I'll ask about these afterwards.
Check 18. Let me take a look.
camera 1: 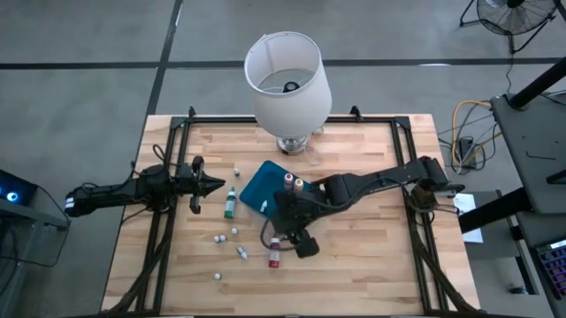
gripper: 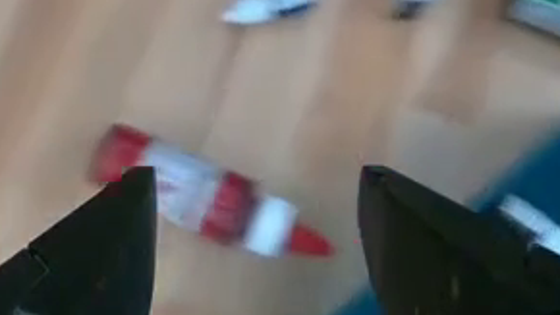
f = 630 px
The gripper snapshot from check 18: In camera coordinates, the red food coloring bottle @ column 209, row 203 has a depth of 29.0 cm.
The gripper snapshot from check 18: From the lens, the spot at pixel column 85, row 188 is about 31.7 cm away.
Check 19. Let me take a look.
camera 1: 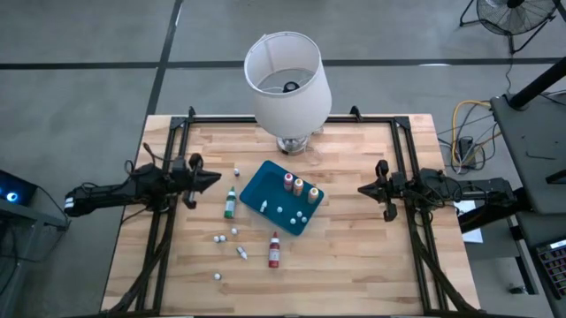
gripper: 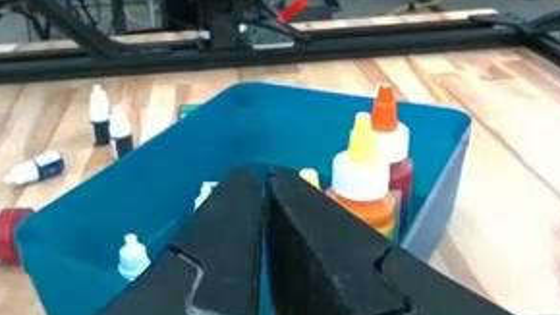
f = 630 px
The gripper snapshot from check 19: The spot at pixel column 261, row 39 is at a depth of 77.1 cm.
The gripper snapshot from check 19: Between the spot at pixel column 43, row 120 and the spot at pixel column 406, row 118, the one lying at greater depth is the spot at pixel column 43, row 120.
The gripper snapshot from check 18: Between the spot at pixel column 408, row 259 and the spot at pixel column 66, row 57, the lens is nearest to the spot at pixel column 408, row 259.
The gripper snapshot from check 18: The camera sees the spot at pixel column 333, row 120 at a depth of 33.6 cm.
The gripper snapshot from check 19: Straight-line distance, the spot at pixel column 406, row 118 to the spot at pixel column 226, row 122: 14.0 cm.
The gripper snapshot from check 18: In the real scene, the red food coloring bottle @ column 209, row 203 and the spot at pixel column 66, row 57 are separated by 11.8 cm, point to point.
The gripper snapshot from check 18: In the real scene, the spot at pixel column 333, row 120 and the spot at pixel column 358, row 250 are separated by 6.7 cm, point to point.
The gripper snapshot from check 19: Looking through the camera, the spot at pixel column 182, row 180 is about 46.6 cm away.
